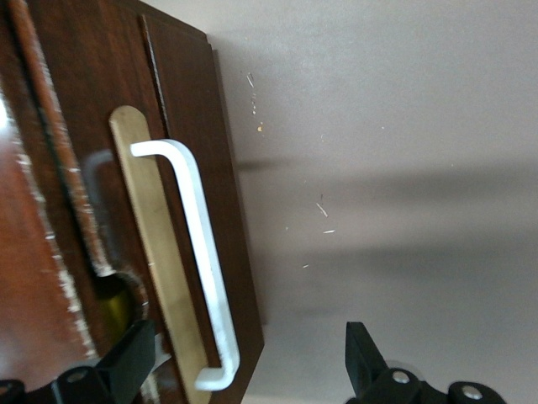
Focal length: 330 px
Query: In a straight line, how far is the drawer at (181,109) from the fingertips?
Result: Around 16 cm
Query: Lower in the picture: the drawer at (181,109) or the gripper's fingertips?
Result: The gripper's fingertips
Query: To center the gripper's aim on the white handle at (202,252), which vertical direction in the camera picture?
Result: Up
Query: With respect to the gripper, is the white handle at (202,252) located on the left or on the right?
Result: Left
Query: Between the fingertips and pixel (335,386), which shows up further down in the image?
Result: Pixel (335,386)
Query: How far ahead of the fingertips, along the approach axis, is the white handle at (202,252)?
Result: Around 3 cm
